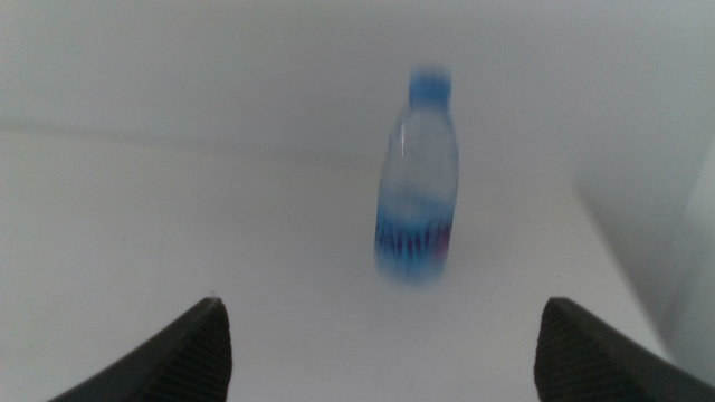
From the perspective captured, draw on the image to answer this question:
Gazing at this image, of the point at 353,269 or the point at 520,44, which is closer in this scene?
the point at 353,269

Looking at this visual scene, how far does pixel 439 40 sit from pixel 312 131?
0.185 m

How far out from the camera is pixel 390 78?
22.86 inches

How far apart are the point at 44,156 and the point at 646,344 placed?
621 mm

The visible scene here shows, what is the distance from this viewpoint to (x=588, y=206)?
0.629 m

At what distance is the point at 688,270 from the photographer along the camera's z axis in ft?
1.947

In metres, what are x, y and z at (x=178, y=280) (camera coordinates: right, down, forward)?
(-0.143, 0.064, 0.405)

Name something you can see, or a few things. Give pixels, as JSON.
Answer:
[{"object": "upright water bottle", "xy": [417, 178]}]

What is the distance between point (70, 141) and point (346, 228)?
0.370 metres

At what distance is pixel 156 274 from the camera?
16.15 inches

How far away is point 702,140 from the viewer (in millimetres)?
573

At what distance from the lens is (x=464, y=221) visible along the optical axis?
0.524m

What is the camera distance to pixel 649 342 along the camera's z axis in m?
0.380

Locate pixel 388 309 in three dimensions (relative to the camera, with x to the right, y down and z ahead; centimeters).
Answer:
(2.4, 8.5, 39.3)

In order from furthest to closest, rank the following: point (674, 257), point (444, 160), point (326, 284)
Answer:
point (674, 257) > point (326, 284) > point (444, 160)

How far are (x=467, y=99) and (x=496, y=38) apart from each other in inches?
2.85

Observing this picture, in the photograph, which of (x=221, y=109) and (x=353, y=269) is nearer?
(x=353, y=269)

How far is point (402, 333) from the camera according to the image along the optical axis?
37.0 centimetres
